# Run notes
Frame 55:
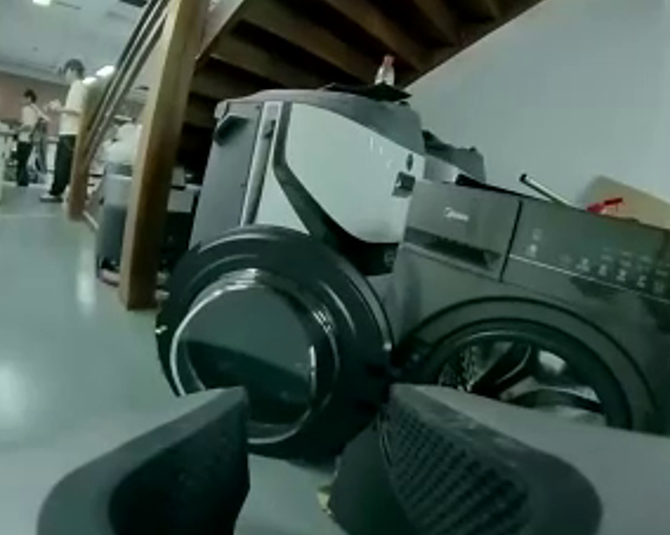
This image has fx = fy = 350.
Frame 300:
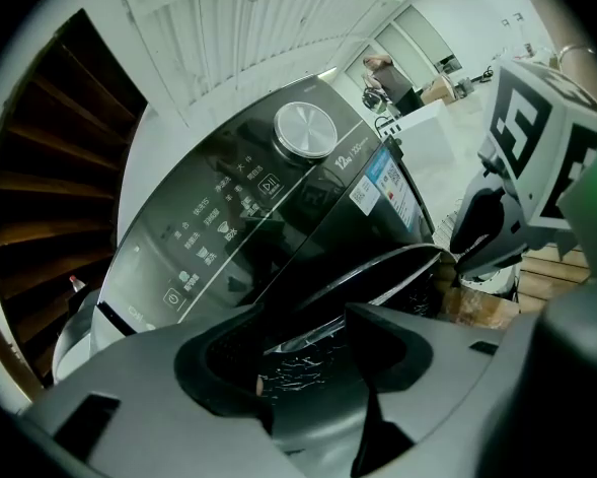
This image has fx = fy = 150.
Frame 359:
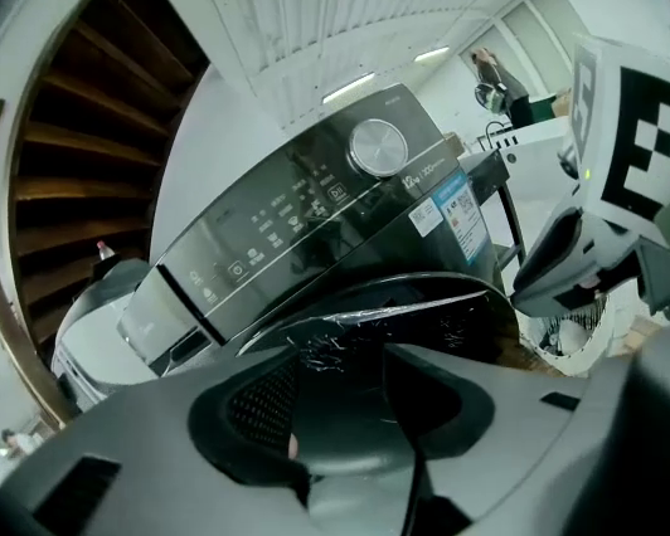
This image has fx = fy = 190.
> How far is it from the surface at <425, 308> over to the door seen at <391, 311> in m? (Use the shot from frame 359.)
Around 0.04m.
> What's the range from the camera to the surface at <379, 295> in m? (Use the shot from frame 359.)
Around 0.19m.
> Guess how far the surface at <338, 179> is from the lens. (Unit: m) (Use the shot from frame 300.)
Around 0.16m.
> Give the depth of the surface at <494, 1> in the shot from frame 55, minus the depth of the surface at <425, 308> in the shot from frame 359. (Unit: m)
1.42m.
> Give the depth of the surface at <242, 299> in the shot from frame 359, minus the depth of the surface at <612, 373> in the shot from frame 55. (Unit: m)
-0.24m.
